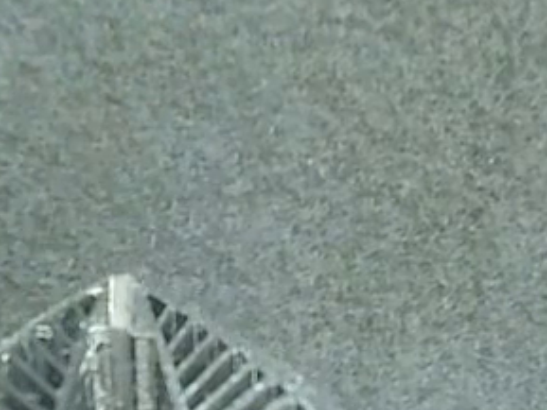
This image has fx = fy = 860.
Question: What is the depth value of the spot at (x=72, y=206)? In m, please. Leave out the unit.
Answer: 0.179

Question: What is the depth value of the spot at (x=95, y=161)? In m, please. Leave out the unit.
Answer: 0.183

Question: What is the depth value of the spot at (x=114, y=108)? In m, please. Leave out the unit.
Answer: 0.186

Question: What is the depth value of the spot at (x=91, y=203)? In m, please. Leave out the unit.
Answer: 0.181

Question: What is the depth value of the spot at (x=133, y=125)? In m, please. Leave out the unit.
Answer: 0.187

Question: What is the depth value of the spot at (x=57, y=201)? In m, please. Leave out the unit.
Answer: 0.179

